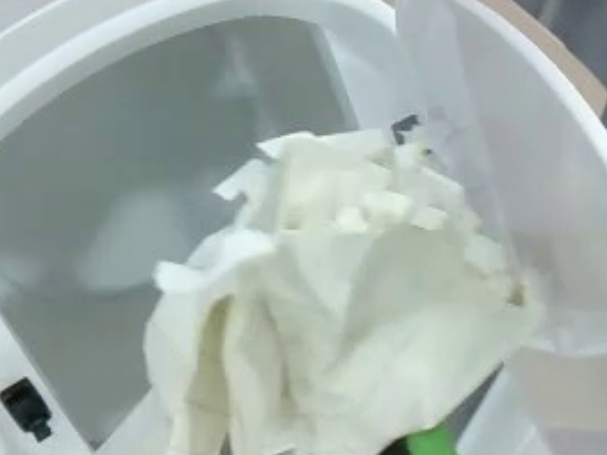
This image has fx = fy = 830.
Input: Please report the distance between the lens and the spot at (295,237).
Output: Roughly 4.7 inches.
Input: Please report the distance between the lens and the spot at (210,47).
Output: Roughly 10.7 inches.
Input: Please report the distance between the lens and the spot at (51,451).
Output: Roughly 6.8 inches.
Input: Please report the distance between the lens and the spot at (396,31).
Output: Roughly 6.3 inches.
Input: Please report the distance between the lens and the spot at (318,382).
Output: Roughly 4.8 inches.
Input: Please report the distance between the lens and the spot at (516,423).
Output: Roughly 59.8 inches.
